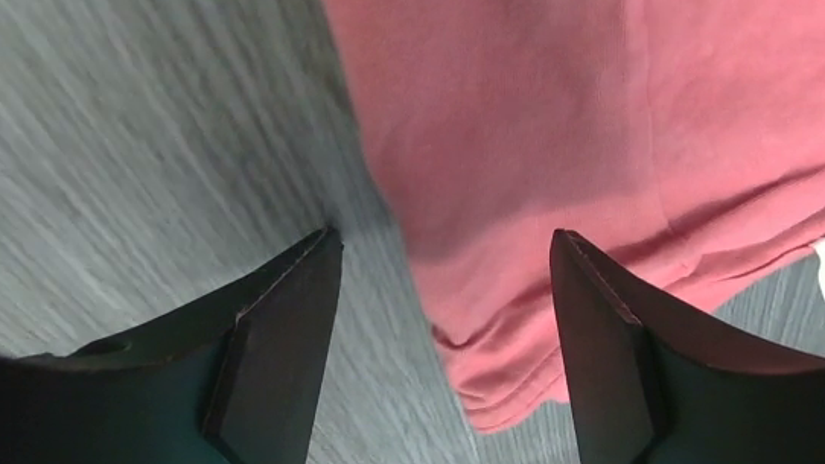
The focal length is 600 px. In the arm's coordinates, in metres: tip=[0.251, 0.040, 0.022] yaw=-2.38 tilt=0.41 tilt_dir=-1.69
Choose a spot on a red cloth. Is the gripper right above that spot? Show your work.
Red cloth: at (637, 25)
Going straight down, the gripper lands at: (435, 229)
Gap right in the image ≈ 0.048 m
Gap up in the image ≈ 0.049 m
Image right, in the arm's axes = (cos(yaw), sin(yaw)) = (cos(-2.38), sin(-2.38)) = (-0.724, -0.690)
Image up, in the arm's axes = (-sin(yaw), cos(yaw)) = (0.690, -0.724)
Move = gap right · image right + gap up · image up = 0.048 · (-0.724, -0.690) + 0.049 · (0.690, -0.724) = (-0.001, -0.069) m
Target = tip + move = (0.251, 0.040) + (-0.001, -0.069) = (0.250, -0.029) m
Length of the move = √((-0.001)² + (-0.069)²) = 0.069 m
Lined up (within 0.02 m)? 0.069 ≥ 0.02, so no
